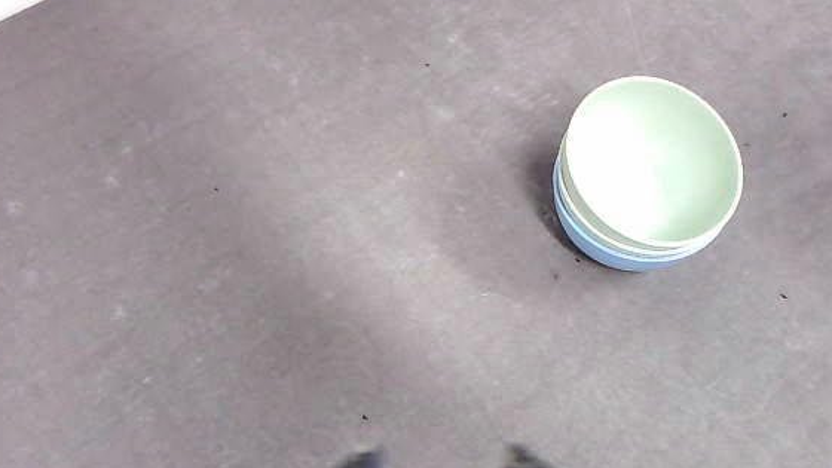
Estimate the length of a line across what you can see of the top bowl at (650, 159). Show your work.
True span ≈ 14.1 cm
Edges: (573, 118), (734, 209)
Apparent span = √((734 - 573)² + (209 - 118)²) = 185 px
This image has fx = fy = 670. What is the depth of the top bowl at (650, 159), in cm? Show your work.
Depth = focal length · true span / apparent span = 670 · 14.1 / 185 = 51.1 cm
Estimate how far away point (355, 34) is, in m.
0.65
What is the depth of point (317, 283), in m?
0.55
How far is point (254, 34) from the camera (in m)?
0.65
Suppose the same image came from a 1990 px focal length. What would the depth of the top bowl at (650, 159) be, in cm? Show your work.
Depth = focal length · true span / apparent span = 1990 · 14.1 / 185 = 151.7 cm
